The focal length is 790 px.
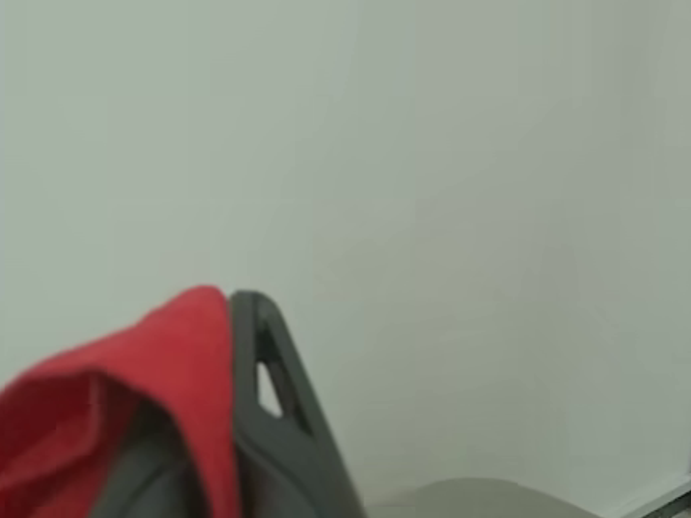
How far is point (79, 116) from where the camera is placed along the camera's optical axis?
19.34 inches

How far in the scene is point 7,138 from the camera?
46.1 cm

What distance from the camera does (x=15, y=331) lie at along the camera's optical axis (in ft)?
1.607

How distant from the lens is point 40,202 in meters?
0.484

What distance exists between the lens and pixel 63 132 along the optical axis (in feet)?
1.593

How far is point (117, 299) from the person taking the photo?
0.536 m

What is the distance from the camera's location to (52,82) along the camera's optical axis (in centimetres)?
47.5

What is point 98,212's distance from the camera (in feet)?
1.687

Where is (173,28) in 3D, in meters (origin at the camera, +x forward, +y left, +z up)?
(0.525, 0.117, 0.158)

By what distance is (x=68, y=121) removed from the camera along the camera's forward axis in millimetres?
486
